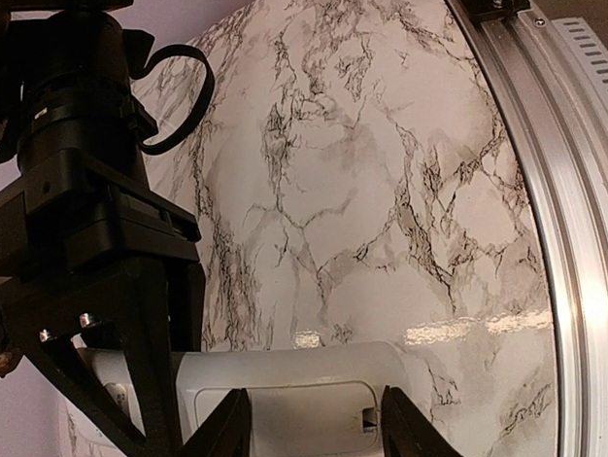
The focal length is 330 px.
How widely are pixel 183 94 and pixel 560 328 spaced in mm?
547

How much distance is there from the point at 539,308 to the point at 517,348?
2.9 centimetres

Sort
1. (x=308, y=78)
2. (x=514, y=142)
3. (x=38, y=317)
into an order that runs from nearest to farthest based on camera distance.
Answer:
(x=38, y=317) < (x=514, y=142) < (x=308, y=78)

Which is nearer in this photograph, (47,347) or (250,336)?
(47,347)

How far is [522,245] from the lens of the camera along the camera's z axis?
7.17 inches

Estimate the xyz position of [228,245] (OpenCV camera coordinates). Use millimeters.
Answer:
(-72, 16, 310)

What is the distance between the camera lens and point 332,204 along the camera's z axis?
0.27 metres

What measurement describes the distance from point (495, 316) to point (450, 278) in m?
0.04

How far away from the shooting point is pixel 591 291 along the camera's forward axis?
0.15 m

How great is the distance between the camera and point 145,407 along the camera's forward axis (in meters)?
0.09

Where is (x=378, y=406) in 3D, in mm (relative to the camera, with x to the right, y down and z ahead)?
(24, 58, 95)

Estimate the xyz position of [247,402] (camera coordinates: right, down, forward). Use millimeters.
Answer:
(-18, 54, 91)

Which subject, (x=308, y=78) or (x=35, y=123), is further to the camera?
(x=308, y=78)

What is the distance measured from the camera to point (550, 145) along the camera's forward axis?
0.19 metres

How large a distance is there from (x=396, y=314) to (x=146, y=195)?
0.569ft

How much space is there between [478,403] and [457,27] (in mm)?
325

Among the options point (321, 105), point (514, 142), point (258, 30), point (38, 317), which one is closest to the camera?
point (38, 317)

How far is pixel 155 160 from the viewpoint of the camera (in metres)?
0.44

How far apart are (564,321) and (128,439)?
234mm

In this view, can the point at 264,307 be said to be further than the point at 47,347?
Yes

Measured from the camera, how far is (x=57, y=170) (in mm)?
67

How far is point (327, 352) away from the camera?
4.14 inches

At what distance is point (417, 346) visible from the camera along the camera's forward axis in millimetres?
198
